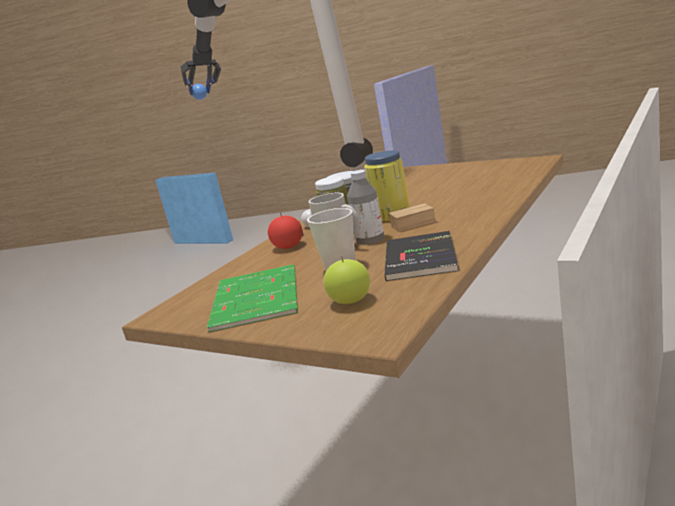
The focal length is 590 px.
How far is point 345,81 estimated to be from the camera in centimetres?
156.9

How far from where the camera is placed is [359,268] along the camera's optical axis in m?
0.936

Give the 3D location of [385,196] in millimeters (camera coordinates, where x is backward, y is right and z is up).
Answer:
(-1317, 107, 126)

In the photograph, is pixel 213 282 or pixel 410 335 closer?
pixel 410 335

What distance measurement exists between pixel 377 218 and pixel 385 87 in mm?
1658

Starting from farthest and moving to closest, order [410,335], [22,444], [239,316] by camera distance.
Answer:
[22,444], [239,316], [410,335]

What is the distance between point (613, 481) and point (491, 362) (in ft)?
3.347

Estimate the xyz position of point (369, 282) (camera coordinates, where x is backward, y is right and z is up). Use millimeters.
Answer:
(-945, 51, -47)

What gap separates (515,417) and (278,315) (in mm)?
895

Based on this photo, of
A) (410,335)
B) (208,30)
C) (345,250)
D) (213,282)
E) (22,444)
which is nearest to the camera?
(410,335)

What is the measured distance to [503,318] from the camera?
2090 mm

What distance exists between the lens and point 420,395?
174.8 centimetres

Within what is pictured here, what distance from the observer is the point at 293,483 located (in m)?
1.494

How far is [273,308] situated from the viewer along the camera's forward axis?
3.220 ft

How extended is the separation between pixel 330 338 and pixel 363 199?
1.352ft

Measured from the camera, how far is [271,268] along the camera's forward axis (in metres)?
1.201

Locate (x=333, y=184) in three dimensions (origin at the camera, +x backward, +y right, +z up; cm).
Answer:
(-125.1, -0.8, 14.7)

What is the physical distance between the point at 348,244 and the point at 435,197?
448mm

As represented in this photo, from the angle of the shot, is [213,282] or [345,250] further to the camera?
[213,282]

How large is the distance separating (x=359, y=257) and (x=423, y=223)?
0.631 feet

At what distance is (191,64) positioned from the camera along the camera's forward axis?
1.696 m

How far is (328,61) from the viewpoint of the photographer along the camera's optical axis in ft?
5.103
